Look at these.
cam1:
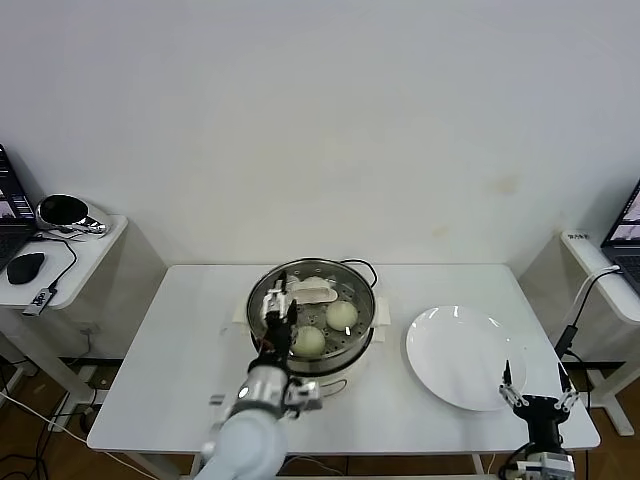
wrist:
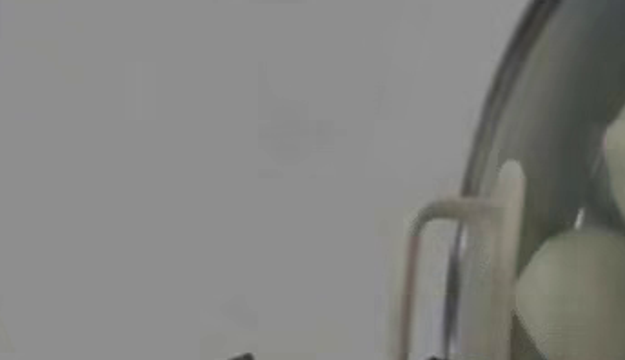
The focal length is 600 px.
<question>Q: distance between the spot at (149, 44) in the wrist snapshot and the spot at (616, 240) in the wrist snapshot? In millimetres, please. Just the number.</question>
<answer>458</answer>
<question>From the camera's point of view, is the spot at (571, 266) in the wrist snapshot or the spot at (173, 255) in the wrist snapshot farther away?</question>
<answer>spot at (173, 255) in the wrist snapshot</answer>
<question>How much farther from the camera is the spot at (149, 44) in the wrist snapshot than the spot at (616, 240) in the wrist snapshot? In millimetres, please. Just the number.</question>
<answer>304</answer>
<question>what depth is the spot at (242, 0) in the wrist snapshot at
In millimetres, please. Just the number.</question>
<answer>592</answer>
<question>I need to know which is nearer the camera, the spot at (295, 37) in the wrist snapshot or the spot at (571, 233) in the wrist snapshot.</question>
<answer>spot at (571, 233) in the wrist snapshot</answer>
